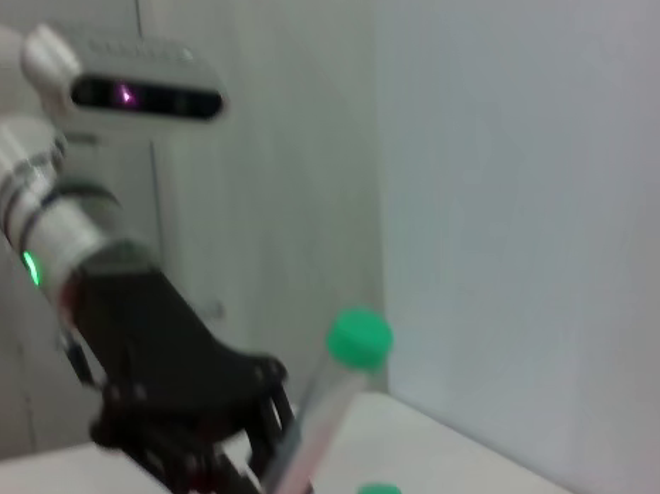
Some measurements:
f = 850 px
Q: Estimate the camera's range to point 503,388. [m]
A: It's about 0.745 metres away.
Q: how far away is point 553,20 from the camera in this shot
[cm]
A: I'd estimate 63.6 centimetres.
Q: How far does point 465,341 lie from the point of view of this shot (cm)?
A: Estimated at 78.9 centimetres.
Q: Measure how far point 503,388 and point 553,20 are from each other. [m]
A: Approximately 0.306 metres.
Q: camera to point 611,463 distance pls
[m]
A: Looks like 0.629 metres.
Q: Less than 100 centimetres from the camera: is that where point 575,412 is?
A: yes
